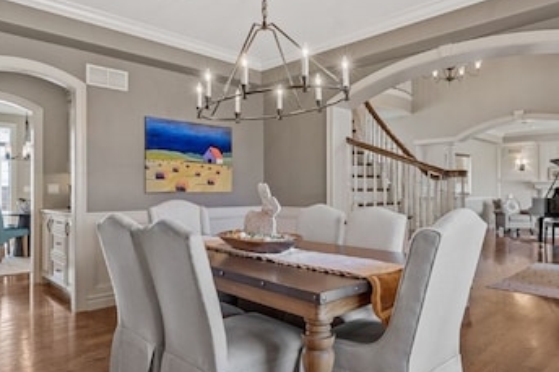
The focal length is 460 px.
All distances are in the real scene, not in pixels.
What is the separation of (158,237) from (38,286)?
428 centimetres

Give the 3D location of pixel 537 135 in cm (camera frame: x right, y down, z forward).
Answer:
(682, -132, 1173)

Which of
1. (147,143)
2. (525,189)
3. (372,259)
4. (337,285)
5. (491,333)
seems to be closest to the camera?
(337,285)

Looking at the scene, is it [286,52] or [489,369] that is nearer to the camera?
[489,369]

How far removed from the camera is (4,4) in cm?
362

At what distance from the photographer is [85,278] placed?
14.3 ft

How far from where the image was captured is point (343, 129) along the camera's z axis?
16.4 feet

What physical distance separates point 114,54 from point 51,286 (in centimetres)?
281

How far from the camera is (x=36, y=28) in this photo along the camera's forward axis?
379cm

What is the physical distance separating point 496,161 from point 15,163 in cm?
1172

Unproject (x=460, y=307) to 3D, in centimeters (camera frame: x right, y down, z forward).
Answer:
(80, 54, 196)

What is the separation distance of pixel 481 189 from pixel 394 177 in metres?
7.36

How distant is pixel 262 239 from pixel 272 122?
319 cm

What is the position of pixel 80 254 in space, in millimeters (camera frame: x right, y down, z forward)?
(-1845, 642, 4333)

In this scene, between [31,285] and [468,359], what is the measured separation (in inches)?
190

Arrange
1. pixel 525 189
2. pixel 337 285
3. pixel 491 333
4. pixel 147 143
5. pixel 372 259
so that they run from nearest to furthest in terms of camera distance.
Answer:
pixel 337 285
pixel 372 259
pixel 491 333
pixel 147 143
pixel 525 189

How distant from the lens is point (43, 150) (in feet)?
18.8

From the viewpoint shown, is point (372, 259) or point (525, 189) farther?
point (525, 189)

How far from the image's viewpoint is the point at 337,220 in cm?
339

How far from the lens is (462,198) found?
256 inches

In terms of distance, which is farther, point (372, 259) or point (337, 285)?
point (372, 259)

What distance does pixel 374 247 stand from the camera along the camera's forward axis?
120 inches

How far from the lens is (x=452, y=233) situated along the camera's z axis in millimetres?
1676
